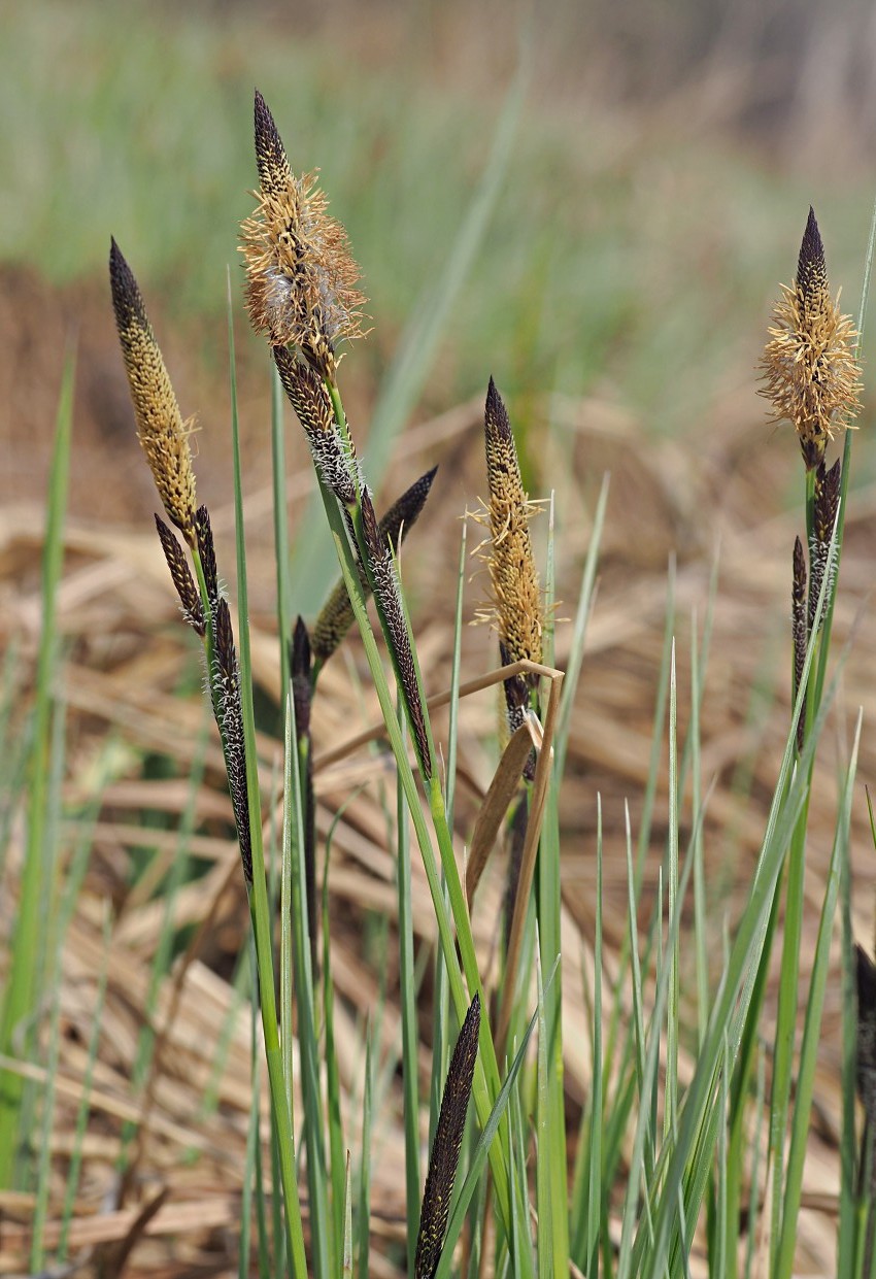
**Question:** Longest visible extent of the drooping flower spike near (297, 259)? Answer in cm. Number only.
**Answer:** 3.5

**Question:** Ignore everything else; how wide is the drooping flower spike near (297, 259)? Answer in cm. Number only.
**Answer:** 1.2

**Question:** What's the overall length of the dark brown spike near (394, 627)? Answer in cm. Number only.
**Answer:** 3.4

